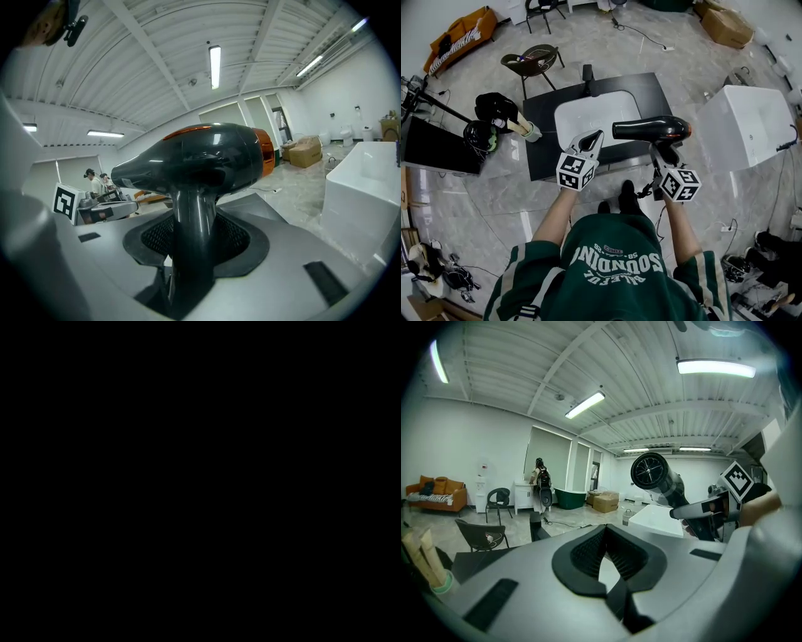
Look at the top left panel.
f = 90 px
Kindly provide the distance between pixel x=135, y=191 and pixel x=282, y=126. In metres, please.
approx 6.70 metres
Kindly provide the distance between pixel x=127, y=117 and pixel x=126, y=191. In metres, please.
approx 3.01 metres
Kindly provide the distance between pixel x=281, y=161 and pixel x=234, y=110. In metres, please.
approx 2.45 metres
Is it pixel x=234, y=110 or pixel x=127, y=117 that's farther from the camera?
It's pixel x=234, y=110.
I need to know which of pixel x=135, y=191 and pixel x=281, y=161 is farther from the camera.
Pixel x=135, y=191.
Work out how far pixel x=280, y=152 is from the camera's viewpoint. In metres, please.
It's 2.69 metres away.
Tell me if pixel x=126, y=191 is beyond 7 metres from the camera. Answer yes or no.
no
